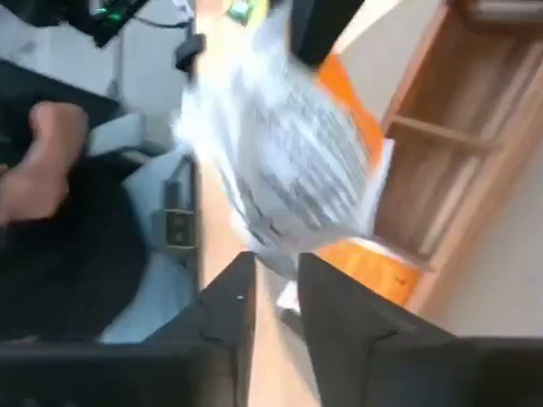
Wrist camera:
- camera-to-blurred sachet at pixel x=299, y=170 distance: 4.4 in
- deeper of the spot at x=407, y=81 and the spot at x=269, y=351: the spot at x=269, y=351
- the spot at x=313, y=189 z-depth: 4.5 in
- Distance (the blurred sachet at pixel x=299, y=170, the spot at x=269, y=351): 10.8 in
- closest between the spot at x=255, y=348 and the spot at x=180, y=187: the spot at x=255, y=348
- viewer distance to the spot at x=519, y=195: 9.4 in
